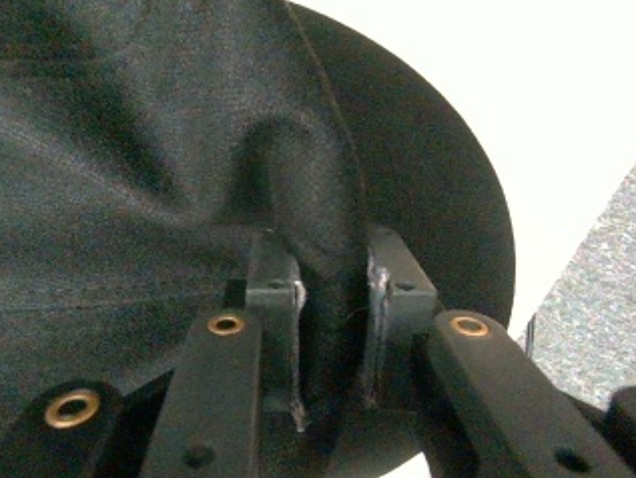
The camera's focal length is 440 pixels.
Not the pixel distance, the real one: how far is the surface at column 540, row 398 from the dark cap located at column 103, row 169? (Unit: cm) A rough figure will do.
12 cm
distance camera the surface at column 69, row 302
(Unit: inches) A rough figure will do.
5 in
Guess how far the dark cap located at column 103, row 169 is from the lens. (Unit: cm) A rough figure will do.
12 cm
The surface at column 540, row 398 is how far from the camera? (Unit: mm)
61 mm
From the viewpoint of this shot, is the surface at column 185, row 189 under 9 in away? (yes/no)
yes
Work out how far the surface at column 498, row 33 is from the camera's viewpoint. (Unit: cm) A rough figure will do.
33 cm
